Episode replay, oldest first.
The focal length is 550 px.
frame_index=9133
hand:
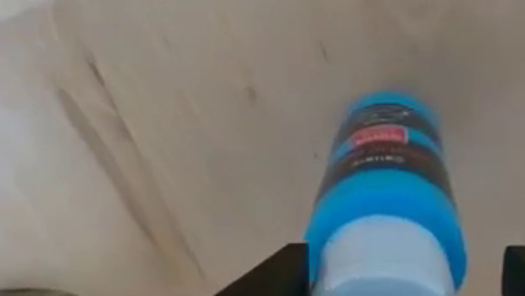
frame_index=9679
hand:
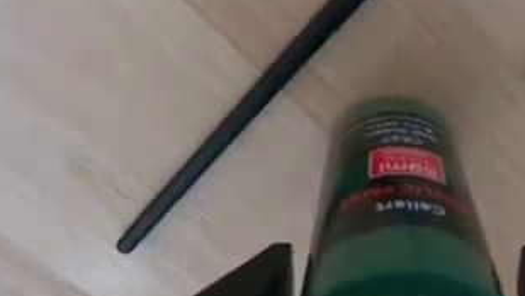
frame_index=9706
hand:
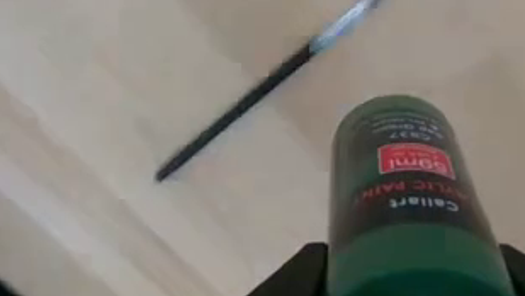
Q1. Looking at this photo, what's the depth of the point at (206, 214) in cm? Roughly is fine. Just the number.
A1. 29

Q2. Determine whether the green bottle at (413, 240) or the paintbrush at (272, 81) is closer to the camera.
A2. green bottle

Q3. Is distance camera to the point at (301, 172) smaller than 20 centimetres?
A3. no

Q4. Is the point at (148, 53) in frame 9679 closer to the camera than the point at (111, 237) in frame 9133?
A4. yes

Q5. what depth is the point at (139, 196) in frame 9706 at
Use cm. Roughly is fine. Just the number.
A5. 29

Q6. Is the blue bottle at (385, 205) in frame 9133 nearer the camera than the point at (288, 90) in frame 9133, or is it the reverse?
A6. blue bottle at (385, 205) in frame 9133

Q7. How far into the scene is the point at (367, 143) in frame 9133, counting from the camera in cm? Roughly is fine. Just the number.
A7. 13

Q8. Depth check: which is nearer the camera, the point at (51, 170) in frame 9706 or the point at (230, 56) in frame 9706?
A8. point at (230, 56) in frame 9706

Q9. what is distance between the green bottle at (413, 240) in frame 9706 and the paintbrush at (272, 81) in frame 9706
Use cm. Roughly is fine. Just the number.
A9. 18

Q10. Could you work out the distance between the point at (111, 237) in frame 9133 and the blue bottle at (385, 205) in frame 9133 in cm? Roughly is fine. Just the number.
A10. 14

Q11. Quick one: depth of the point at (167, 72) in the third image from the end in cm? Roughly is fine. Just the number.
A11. 19

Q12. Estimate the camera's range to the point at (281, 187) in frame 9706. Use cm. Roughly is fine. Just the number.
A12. 28

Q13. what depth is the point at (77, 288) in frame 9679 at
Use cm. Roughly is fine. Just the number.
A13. 19

